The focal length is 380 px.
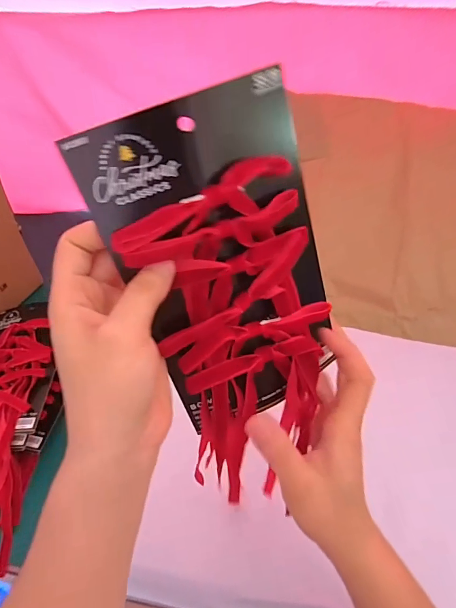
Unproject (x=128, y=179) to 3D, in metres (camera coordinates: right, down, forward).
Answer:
(-0.050, -0.063, 0.195)

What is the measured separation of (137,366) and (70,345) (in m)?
0.037

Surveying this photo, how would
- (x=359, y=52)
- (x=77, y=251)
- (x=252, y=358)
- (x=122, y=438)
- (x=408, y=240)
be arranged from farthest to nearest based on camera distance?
(x=359, y=52) → (x=408, y=240) → (x=252, y=358) → (x=77, y=251) → (x=122, y=438)

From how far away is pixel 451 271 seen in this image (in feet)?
1.782

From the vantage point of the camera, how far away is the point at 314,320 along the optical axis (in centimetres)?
25.1

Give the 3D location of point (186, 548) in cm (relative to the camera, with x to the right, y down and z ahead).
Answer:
(-3.9, 23.0, 36.1)

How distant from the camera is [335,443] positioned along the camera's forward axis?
0.248m

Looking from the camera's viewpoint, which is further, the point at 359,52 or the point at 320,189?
the point at 359,52

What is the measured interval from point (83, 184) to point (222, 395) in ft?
0.494

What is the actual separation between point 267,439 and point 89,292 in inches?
5.32

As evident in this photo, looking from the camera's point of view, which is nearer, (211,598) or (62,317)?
(62,317)

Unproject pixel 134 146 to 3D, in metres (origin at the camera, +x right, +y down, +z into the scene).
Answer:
(-0.046, -0.077, 0.188)

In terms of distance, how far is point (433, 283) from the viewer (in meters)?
0.553

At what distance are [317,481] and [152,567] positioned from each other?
0.211 metres

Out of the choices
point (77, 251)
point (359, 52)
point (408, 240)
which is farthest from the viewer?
point (359, 52)

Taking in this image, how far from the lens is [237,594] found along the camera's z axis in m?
0.351

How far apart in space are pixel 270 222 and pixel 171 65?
0.542m

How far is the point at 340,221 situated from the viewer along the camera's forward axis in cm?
58.6

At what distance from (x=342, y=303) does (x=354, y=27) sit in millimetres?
564

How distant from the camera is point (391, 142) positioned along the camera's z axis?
568 millimetres

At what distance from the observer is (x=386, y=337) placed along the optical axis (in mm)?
538

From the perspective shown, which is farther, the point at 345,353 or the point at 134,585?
the point at 134,585

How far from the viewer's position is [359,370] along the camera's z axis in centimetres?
25.5
